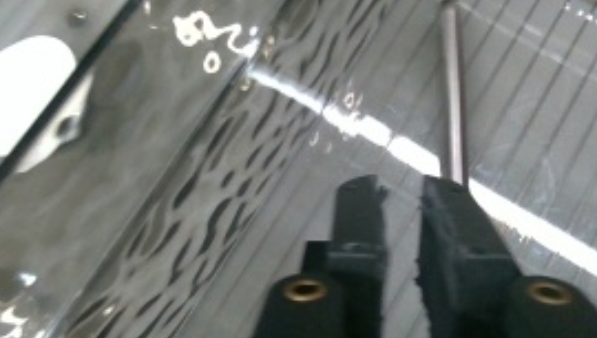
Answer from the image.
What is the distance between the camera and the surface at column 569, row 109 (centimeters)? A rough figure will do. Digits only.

17

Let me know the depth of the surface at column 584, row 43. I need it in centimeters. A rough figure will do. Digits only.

17

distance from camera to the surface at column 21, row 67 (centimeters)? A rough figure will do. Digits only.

19

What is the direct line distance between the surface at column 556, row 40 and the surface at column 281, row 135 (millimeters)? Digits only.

112

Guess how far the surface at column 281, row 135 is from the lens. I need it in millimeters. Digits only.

182

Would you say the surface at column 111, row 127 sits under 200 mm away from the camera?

yes

